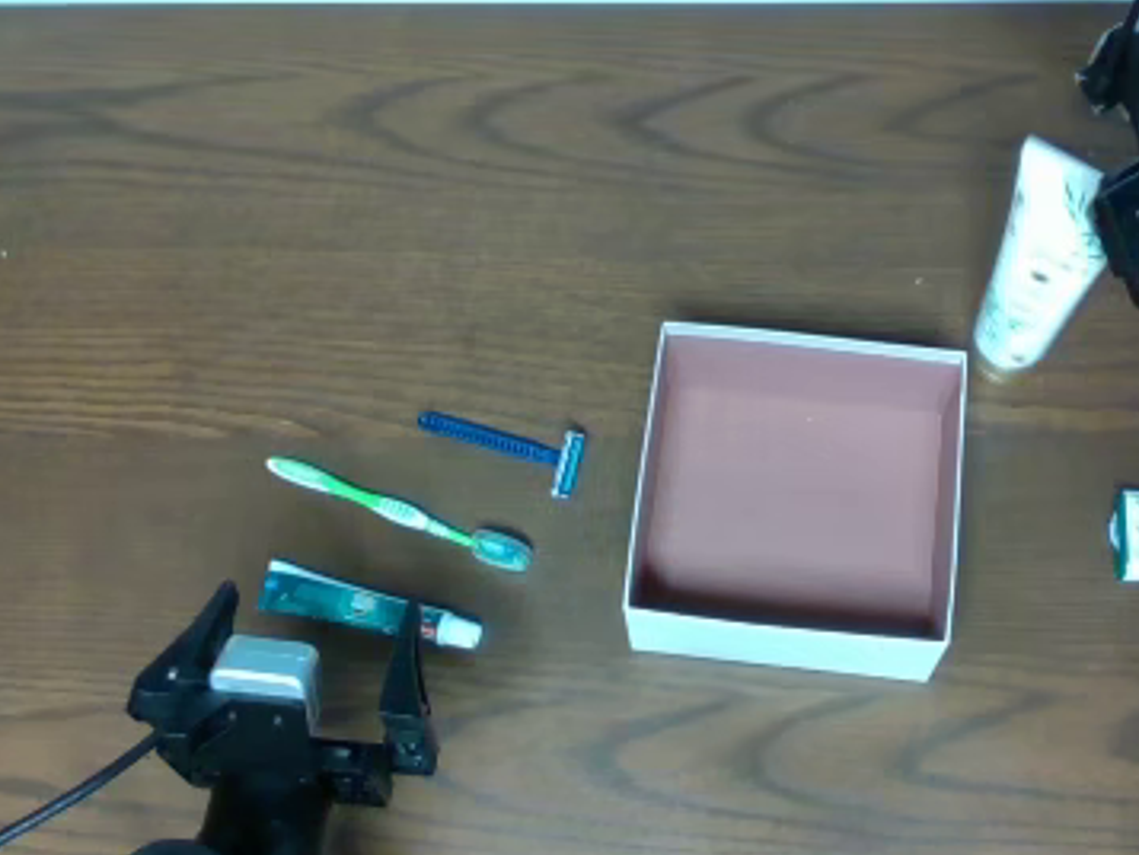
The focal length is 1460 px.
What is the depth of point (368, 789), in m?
0.712
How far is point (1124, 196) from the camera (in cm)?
71.4
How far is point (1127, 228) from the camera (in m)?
0.718
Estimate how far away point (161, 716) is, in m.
0.716
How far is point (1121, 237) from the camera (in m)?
0.718
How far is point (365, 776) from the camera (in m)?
0.690
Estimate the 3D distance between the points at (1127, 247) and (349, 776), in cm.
45.8
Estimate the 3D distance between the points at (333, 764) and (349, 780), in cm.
1.6
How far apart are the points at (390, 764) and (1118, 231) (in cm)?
45.1
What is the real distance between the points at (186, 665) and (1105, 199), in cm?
50.3
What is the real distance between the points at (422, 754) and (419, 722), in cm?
2.8
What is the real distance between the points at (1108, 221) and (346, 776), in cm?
46.0
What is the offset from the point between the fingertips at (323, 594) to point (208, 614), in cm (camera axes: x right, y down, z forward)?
-5.1, 0.8, -2.7
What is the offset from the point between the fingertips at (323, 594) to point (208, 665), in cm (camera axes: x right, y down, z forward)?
-5.8, 3.6, -0.6
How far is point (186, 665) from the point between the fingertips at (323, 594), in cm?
8.1
